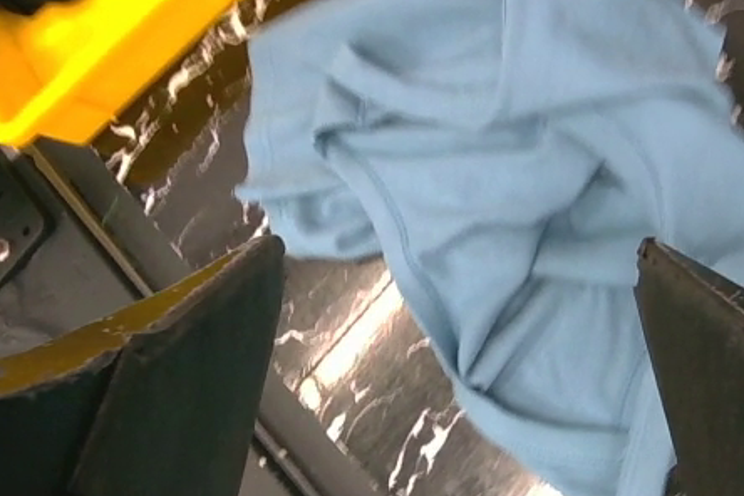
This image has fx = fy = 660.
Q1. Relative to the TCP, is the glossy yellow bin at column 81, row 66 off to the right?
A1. no

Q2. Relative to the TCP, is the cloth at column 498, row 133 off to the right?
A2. yes

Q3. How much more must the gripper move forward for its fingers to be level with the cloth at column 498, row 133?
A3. 14.6 centimetres

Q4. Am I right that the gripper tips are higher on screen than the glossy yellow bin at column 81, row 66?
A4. no

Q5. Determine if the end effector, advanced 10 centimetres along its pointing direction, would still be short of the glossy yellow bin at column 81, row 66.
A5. yes

